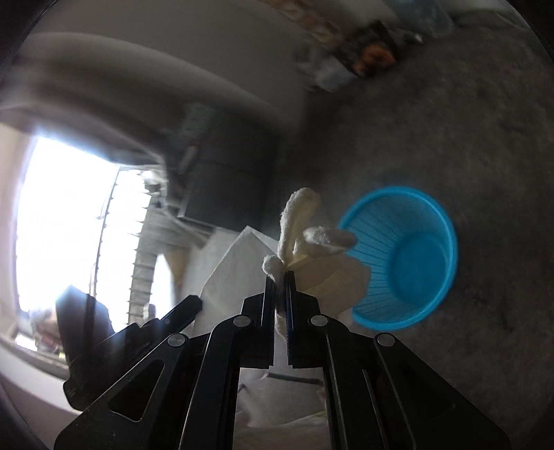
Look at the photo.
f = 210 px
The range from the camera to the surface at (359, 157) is 67.5 centimetres.
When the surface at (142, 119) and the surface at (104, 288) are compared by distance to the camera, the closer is the surface at (142, 119).
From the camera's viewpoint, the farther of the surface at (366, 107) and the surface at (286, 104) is the surface at (286, 104).
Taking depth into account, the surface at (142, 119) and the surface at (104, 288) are 191.1 centimetres apart.
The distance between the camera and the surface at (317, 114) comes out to 94.1 centimetres.
